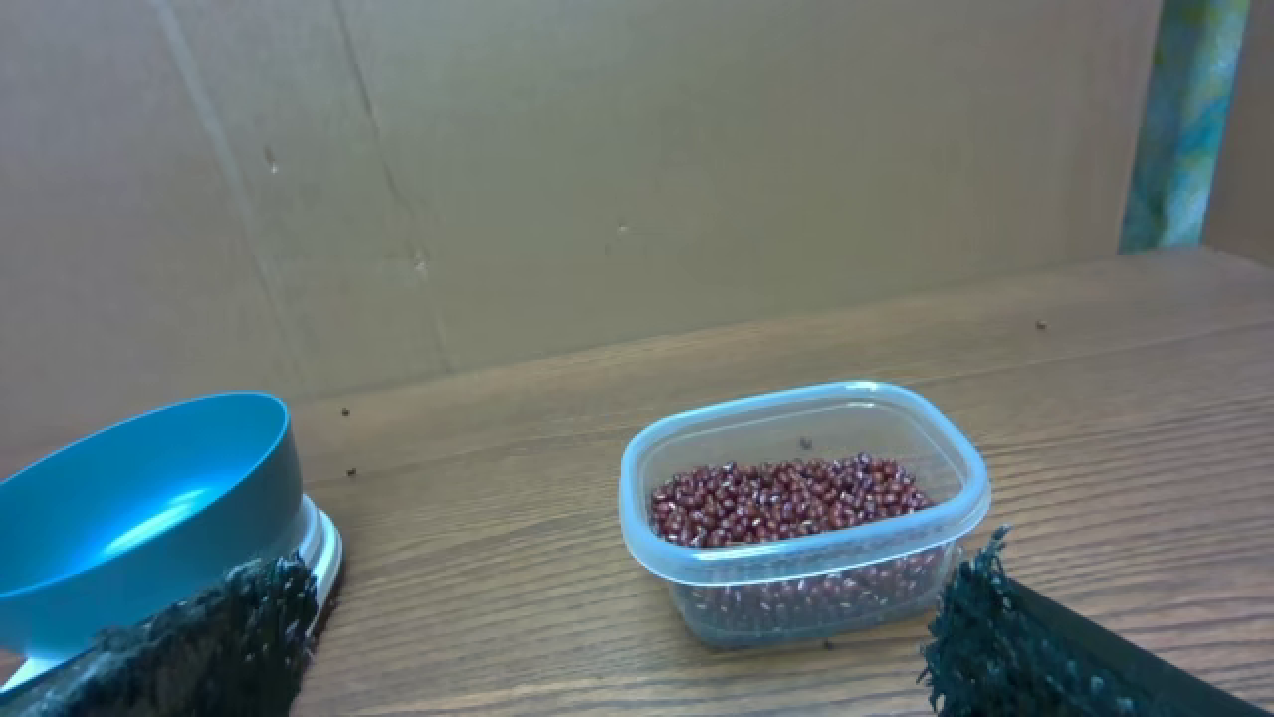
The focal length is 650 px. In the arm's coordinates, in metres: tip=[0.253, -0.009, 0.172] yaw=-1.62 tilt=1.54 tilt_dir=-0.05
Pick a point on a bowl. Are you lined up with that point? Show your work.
Bowl: at (817, 586)
Where the gripper would land if it went straight down: below the image
Error right in the image: about 0.053 m
Error up in the image: about 0.125 m
Image right, in the arm's axes = (cos(yaw), sin(yaw)) = (cos(-1.62), sin(-1.62)) = (-0.049, -0.999)
Image up, in the arm's axes = (-sin(yaw), cos(yaw)) = (0.999, -0.049)
Move = error right * image right + error up * image up = 0.053 * (-0.049, -0.999) + 0.125 * (0.999, -0.049) = (0.122, -0.059) m
New position = tip + move = (0.253, -0.009) + (0.122, -0.059) = (0.375, -0.068) m
Length of the move = sqrt(0.122^2 + (-0.059)^2) = 0.136 m
Lined up (within 0.02 m)? 0.136 >= 0.02, so no
